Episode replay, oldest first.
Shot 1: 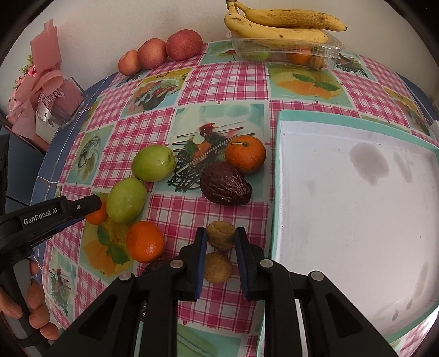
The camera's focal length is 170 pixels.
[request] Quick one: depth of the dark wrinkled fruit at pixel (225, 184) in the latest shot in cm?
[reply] 12.6
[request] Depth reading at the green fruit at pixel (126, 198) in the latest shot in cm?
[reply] 14.0
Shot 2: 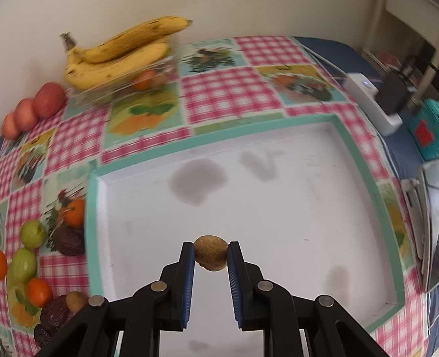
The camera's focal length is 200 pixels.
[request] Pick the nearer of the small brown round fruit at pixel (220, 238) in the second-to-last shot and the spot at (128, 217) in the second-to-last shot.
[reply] small brown round fruit at pixel (220, 238) in the second-to-last shot
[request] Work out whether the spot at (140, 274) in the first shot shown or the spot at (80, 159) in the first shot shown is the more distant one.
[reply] spot at (80, 159) in the first shot shown
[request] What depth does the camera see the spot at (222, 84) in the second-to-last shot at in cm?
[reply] 19.9
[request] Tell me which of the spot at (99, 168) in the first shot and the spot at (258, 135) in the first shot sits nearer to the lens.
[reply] spot at (258, 135) in the first shot
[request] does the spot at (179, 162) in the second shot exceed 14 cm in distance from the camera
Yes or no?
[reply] yes
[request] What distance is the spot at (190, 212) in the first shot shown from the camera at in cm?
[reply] 15.4
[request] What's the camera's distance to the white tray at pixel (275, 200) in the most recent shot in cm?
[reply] 19.0
